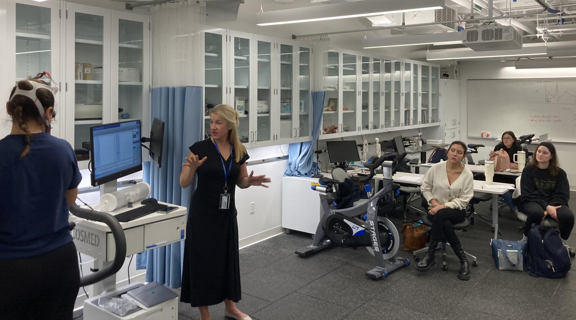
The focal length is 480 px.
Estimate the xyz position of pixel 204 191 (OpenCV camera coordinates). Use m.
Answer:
(-0.55, 0.21, 3.15)

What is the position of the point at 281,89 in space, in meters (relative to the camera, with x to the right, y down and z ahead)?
(-0.08, -0.78, 5.33)

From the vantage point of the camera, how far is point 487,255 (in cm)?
500

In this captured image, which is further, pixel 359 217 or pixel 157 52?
pixel 359 217

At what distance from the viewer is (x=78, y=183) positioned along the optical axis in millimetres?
2059

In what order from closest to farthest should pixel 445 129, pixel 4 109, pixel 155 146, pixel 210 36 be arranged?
1. pixel 4 109
2. pixel 155 146
3. pixel 210 36
4. pixel 445 129

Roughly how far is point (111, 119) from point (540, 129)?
8260 mm

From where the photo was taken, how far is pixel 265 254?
16.4 feet

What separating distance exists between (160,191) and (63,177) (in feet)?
6.57

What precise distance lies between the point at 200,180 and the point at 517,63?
6.98m

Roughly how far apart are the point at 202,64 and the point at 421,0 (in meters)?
1.78

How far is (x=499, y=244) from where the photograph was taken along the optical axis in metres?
4.60

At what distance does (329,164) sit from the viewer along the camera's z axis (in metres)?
6.62

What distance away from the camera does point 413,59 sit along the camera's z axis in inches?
342

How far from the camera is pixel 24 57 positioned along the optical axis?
3.11 metres

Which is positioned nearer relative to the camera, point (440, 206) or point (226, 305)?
point (226, 305)

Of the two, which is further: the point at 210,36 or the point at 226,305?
the point at 210,36

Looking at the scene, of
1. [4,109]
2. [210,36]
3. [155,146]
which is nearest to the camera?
[4,109]

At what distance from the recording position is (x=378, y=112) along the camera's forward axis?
7.15m

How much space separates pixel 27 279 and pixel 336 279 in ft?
9.72

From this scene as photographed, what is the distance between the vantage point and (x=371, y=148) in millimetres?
7684

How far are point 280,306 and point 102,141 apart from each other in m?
1.82

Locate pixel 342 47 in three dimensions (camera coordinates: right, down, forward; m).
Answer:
(0.75, -1.55, 6.61)
